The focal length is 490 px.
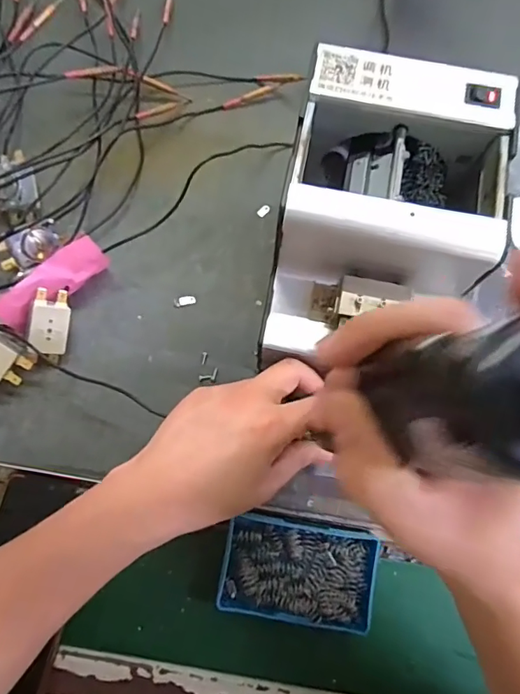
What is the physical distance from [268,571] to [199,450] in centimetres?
14.8

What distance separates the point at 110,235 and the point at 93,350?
0.334 feet

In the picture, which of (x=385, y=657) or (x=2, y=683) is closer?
(x=2, y=683)

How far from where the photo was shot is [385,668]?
371 millimetres

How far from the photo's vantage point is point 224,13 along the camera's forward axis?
0.600 m

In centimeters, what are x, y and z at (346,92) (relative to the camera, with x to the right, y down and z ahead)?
(5.2, -15.2, 29.0)

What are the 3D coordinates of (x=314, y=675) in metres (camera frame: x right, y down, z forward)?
(0.042, 0.251, 0.372)

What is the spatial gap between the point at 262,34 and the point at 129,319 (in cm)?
42.7

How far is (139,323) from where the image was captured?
40.4cm

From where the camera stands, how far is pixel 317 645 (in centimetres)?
37.6

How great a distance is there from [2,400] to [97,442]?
0.082 metres

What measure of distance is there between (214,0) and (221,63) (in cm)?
6.7

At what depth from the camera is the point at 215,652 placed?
0.371 metres

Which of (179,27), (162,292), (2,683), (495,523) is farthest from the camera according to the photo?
(179,27)

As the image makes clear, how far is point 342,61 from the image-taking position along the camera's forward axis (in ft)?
0.960

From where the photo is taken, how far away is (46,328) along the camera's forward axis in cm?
36.9

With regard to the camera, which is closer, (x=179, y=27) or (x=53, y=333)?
(x=53, y=333)

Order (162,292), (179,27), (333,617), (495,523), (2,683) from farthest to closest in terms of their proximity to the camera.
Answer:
1. (179,27)
2. (162,292)
3. (333,617)
4. (2,683)
5. (495,523)

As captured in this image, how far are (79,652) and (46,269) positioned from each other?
0.962 feet

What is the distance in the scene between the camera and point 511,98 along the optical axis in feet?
0.942

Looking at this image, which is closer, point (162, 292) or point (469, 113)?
point (469, 113)

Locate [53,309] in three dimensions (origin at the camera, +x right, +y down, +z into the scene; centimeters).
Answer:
(-15.8, -2.8, 37.1)

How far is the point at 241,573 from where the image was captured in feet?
1.194
